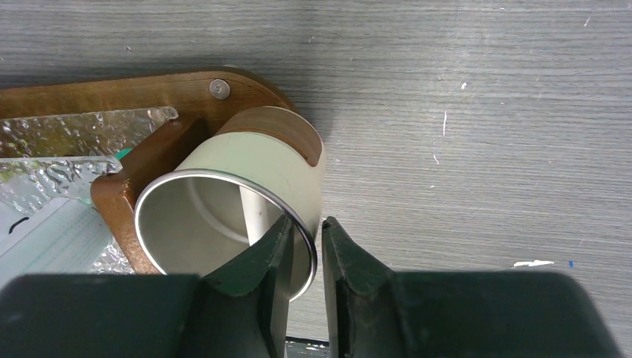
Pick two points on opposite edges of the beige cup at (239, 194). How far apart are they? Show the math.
Physical size ≈ 6.5 cm
Opposite edges: (159, 178), (320, 210)
Size in the image = √((320 - 159)² + (210 - 178)²) = 164 px
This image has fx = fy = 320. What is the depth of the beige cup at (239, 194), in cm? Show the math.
Depth = focal length · physical size / size in the image = 320 · 6.5 / 164 = 12.7 cm
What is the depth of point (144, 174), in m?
0.14
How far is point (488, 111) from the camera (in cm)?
19.6
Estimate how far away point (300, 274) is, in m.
0.14
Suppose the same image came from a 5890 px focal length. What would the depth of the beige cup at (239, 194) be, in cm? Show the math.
Depth = focal length · physical size / size in the image = 5890 · 6.5 / 164 = 233.4 cm
